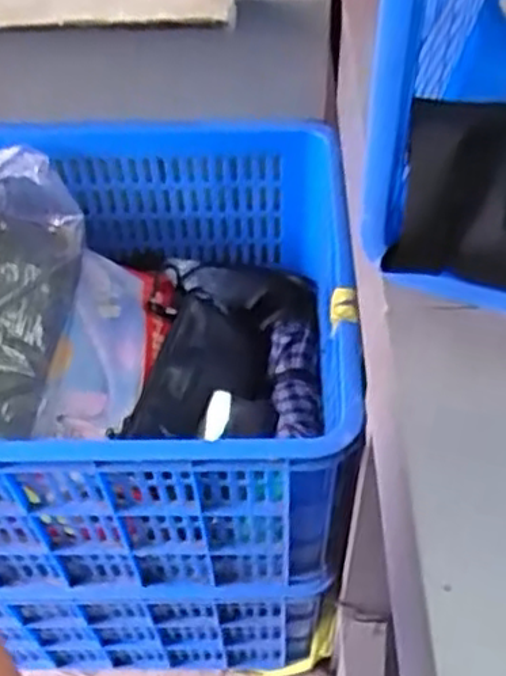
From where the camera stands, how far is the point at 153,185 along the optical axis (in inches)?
37.29

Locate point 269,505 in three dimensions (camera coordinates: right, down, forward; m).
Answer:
(0.015, 0.153, 0.740)

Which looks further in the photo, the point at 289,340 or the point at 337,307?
the point at 289,340

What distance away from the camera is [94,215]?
38.10 inches

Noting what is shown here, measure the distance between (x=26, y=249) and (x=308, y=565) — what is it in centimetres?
45.2

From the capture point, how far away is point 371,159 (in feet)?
1.819

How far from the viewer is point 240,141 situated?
89.0 cm

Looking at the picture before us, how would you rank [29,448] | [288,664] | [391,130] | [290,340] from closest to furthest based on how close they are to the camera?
[391,130], [29,448], [290,340], [288,664]

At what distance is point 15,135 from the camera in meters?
0.894

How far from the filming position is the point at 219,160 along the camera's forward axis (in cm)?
91.0

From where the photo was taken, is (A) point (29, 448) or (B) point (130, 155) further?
(B) point (130, 155)

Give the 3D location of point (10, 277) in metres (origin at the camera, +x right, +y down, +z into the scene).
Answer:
(-0.252, -0.061, 0.864)

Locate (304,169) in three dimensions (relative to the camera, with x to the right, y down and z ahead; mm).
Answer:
(57, -184, 917)

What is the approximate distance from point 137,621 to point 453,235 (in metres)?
0.670

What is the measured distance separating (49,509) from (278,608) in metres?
0.346

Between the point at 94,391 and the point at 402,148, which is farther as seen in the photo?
the point at 94,391

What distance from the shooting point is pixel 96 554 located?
2.735 ft

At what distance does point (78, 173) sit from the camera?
0.925m

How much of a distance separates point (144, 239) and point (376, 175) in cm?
49.1

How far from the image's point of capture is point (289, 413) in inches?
34.74

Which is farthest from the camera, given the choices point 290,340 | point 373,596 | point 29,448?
point 290,340

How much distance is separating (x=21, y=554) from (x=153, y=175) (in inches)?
17.02

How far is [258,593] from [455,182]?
53.8cm
